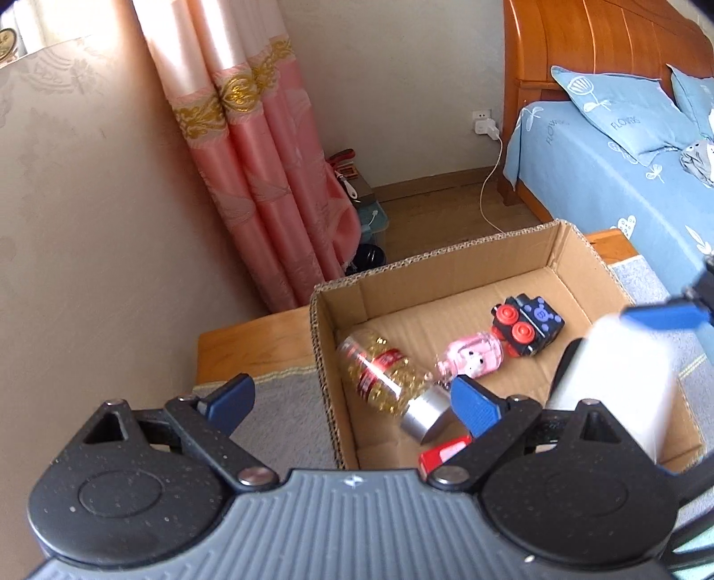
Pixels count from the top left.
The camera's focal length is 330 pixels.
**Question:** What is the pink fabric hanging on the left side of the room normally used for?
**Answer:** It is a curtain, which is normally used to cover a window or doorway for privacy or to block light.

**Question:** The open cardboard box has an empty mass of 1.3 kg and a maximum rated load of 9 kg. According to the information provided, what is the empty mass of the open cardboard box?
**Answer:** 1.3 kg

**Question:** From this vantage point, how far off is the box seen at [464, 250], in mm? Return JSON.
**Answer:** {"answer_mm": 269}

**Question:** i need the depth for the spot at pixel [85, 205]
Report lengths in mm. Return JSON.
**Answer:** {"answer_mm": 211}

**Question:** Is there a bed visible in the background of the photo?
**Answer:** Yes, a bed is visible in the background.

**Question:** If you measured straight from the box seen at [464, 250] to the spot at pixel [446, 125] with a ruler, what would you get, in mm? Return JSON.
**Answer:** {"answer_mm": 1080}

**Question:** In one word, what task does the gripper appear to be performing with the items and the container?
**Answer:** Packing

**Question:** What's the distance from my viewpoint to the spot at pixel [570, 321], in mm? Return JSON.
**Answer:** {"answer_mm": 270}

